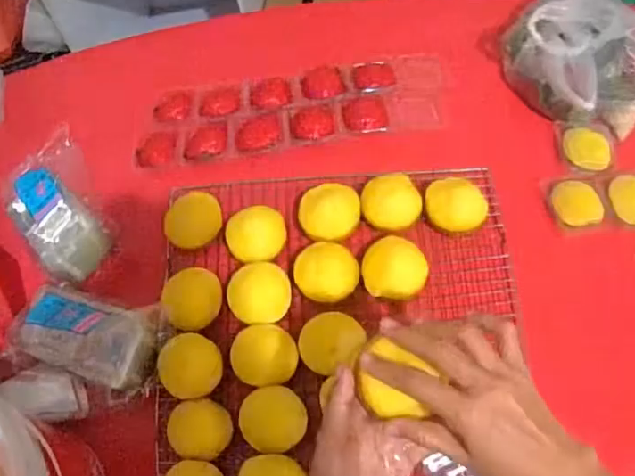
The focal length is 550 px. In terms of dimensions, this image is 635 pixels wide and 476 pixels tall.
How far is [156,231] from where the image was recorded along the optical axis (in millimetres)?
665

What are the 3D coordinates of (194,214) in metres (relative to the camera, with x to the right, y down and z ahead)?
(-0.145, -0.030, 0.644)

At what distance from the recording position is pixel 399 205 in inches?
24.39

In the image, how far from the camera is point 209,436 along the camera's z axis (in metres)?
0.518

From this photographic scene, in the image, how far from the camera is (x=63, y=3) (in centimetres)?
143.3

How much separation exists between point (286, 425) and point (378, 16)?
69.7 centimetres

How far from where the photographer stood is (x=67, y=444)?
21.31 inches

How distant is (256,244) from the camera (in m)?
0.619

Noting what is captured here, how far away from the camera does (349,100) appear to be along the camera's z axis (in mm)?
735

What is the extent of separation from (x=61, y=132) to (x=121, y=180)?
16.3 centimetres

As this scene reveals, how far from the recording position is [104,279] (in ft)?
2.092

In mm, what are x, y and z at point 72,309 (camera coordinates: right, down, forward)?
(-271, 69, 559)

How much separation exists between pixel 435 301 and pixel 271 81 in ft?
1.291

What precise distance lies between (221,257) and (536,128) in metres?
0.442

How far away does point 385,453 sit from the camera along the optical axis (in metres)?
0.392

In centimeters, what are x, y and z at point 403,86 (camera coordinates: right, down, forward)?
(11.5, -21.5, 74.2)
